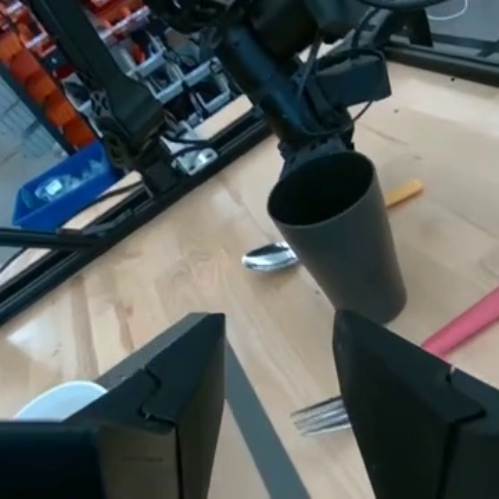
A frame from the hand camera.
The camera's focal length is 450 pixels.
Expressed in the hand's own frame, the displacement to the white bowl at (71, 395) is 5.8 inches left, 7.5 inches down and 8.5 inches forward.
To be in line with the black cup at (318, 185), the fingertips should slide 2.0 inches right.
The forward offset of the black cup from the gripper's fingertips along the approach axis is 9.3 inches.
